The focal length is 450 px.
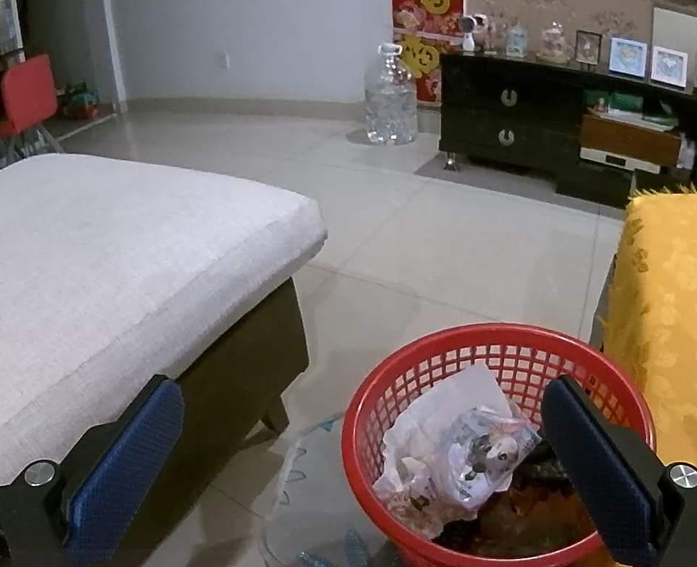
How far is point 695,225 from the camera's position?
0.468 metres

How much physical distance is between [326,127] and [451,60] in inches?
35.76

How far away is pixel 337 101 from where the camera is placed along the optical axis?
7.286 feet

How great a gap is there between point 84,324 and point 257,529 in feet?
1.391

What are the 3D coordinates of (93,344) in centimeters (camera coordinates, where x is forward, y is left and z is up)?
(33.1, 21.2, -5.3)

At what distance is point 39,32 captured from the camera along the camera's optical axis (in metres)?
3.279

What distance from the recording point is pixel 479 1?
60.89 inches

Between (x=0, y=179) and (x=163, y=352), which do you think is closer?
(x=163, y=352)

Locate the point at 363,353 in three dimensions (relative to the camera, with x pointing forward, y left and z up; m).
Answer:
(0.895, -0.030, -0.140)

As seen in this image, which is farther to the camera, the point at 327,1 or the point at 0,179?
the point at 327,1

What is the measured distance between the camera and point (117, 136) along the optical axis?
2.541 metres

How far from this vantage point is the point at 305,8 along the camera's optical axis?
1.983m

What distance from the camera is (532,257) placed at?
1123mm

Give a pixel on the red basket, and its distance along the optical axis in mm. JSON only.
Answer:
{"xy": [495, 357], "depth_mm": 353}

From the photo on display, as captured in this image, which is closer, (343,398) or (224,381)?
(224,381)

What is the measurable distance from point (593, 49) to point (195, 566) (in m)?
1.660

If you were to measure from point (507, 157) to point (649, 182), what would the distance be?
0.515m

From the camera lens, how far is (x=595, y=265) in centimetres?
106.9
